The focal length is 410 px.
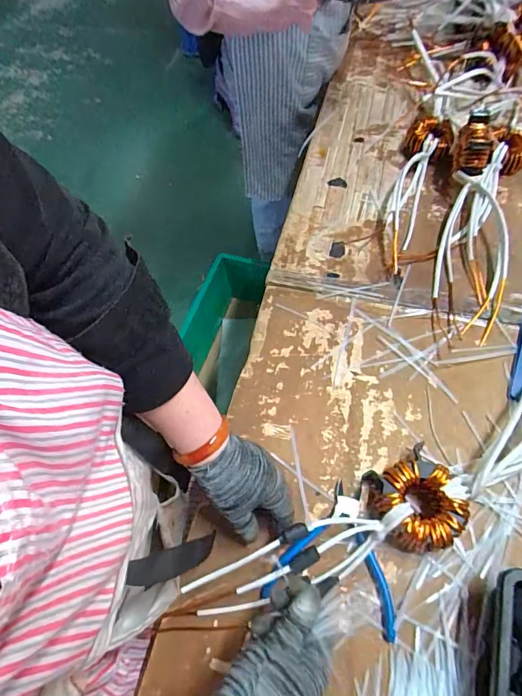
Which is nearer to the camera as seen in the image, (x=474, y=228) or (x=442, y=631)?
(x=442, y=631)

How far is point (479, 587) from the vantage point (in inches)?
16.56

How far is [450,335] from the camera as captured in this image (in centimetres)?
56.6

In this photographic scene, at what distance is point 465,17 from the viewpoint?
855 mm

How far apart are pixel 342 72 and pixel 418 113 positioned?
0.23 meters

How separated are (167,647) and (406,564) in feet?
0.87

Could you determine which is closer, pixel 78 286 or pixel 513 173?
pixel 78 286

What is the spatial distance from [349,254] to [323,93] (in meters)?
0.49

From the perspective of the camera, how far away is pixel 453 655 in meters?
0.40

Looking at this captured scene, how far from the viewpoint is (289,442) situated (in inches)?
20.48

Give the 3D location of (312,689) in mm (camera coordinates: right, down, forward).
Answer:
(38, 251, 302)

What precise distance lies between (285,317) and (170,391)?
0.963ft

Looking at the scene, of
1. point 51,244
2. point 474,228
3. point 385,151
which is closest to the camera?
point 51,244

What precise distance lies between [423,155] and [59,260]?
659 mm

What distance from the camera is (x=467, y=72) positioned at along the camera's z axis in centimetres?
78.4

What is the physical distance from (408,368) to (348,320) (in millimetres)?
108

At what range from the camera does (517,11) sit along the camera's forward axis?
78.4 cm

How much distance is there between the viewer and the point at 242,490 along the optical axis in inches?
15.39

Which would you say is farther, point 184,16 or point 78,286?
point 184,16

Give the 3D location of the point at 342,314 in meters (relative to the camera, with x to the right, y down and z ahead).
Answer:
(0.120, -0.050, 0.603)

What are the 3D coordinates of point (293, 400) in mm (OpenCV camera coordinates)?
(43, 70, 547)

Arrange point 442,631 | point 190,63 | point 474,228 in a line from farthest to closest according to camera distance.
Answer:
point 190,63, point 474,228, point 442,631

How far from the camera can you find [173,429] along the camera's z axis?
368 mm
